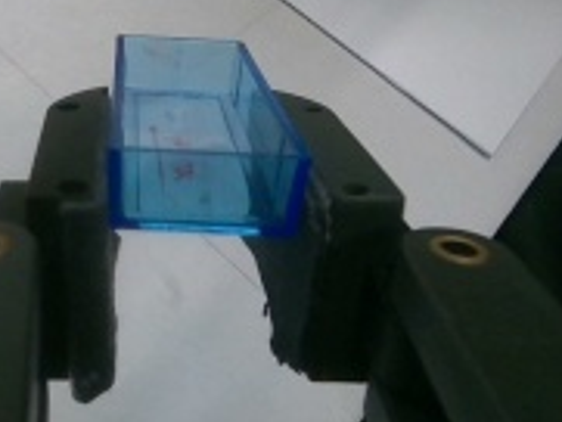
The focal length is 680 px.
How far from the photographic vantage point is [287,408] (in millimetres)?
182

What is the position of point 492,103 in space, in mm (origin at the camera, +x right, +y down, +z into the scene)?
(74, -39, 267)

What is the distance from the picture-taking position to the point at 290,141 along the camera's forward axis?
0.303 feet

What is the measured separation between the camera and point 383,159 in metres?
0.24

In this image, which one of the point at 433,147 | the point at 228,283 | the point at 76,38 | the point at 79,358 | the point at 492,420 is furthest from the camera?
the point at 433,147

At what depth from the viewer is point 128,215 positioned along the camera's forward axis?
0.291 ft

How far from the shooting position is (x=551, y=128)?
0.27 meters

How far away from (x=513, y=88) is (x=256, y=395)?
0.16 metres

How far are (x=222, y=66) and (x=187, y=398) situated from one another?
9.3 centimetres

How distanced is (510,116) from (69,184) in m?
0.22

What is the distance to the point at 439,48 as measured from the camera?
27.2 cm

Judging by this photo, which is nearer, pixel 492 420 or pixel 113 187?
pixel 492 420

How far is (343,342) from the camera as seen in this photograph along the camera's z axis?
93 millimetres

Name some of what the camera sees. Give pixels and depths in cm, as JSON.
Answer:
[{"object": "blue box", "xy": [187, 172], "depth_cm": 8.9}]

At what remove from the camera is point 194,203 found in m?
0.09

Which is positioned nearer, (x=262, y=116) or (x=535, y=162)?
(x=262, y=116)

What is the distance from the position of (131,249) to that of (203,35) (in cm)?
8.8

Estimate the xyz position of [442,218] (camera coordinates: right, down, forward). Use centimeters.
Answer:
(5.0, 0.2, 23.2)
